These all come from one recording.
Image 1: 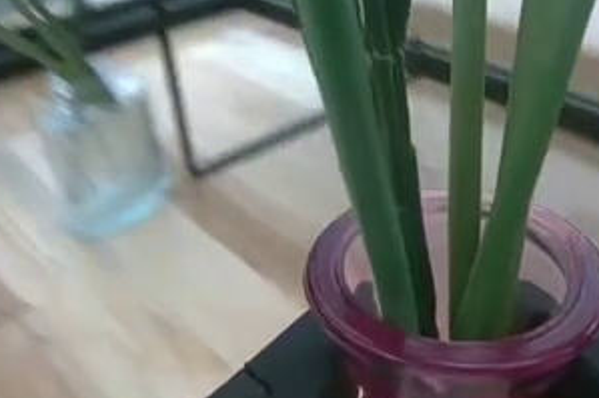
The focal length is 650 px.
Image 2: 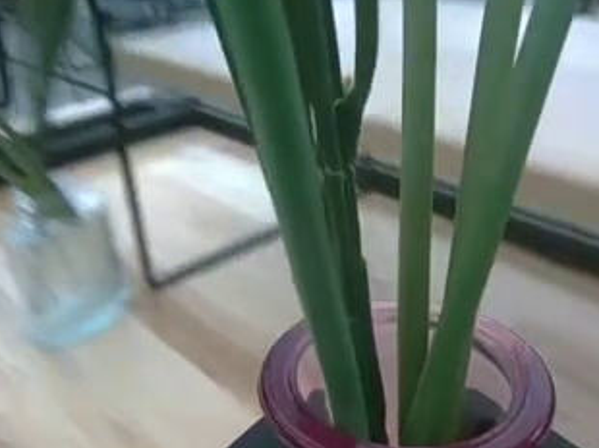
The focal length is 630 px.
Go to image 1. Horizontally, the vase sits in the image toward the left.
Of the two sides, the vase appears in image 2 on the left.
